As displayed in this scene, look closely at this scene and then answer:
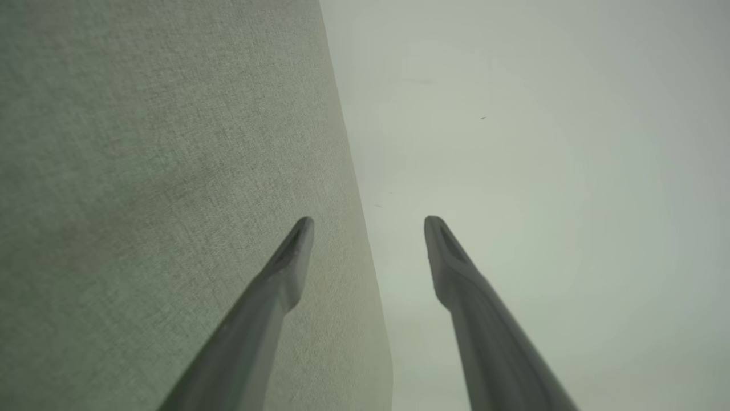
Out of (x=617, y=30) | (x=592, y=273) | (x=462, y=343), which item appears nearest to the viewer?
(x=462, y=343)

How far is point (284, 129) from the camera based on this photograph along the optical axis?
22.6cm

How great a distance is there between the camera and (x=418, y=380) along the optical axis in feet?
3.416

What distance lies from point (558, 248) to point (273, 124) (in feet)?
2.498

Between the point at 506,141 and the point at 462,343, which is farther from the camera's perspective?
the point at 506,141

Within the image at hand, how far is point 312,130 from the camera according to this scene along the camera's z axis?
0.917ft

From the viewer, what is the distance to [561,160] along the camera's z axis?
591mm

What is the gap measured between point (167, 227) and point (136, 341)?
5.2cm

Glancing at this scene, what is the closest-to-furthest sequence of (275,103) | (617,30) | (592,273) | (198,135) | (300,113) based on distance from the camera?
(198,135) < (275,103) < (300,113) < (617,30) < (592,273)

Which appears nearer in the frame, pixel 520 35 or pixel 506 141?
pixel 520 35

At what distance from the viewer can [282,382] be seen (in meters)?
0.212

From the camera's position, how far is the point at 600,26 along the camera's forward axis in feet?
1.532

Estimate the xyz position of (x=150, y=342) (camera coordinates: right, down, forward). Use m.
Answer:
(-0.097, 0.057, 0.122)

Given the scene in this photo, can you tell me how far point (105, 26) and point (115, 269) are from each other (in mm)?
99

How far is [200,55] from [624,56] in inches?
27.43

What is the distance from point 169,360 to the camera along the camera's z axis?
0.130m

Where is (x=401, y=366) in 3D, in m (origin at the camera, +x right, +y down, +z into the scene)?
(0.135, 0.543, 1.000)

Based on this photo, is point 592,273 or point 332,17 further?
point 592,273

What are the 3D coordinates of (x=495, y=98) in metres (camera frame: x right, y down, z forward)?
(0.263, -0.239, 0.547)

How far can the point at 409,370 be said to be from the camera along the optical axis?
1.016 m

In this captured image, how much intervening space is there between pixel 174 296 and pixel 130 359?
0.031m

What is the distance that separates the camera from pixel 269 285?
0.079m

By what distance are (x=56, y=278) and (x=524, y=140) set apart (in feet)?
2.260
